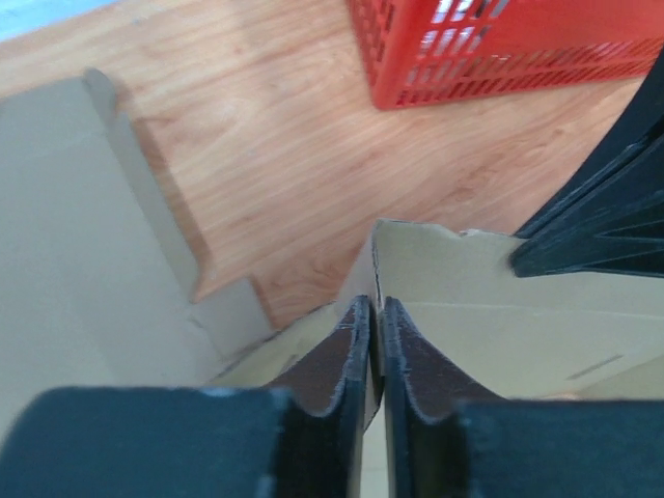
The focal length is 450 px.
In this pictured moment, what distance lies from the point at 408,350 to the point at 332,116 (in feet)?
1.343

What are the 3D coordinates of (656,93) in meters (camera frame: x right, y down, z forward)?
(0.097, -0.047, 0.124)

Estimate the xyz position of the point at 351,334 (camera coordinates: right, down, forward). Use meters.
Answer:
(0.005, 0.021, 0.109)

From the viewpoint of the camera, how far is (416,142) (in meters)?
0.478

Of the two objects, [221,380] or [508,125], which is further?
[508,125]

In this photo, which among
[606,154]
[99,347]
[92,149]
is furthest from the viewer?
[92,149]

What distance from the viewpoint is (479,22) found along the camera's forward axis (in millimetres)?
323

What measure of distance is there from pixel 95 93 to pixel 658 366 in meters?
0.566

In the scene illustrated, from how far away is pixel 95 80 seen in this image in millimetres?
452

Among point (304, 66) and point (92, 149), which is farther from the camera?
point (304, 66)

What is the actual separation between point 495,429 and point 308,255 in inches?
16.27

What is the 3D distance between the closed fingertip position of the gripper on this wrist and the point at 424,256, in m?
0.034

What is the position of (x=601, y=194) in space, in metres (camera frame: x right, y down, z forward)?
(0.090, -0.018, 0.140)

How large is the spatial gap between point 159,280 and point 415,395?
1.280ft

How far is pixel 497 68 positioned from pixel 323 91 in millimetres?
179

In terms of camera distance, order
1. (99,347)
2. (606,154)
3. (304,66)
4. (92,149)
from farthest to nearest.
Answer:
(304,66) → (92,149) → (99,347) → (606,154)

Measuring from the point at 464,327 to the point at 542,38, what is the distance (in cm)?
28.7

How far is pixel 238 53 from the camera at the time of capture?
1.564 ft

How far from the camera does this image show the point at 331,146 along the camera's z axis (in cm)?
46.7

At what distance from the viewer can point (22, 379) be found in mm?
398

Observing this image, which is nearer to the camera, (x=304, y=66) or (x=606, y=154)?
(x=606, y=154)

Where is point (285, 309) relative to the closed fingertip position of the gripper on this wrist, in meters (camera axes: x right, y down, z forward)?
(-0.057, 0.038, 0.282)

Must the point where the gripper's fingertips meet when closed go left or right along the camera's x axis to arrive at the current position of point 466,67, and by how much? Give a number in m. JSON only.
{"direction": "right", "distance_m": 0.108}

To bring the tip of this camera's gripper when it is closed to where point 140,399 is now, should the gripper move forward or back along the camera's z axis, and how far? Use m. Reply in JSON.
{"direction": "back", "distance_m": 0.114}

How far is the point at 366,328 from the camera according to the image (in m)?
0.117

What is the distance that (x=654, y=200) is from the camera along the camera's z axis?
0.125 metres

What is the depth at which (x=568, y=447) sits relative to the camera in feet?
0.095
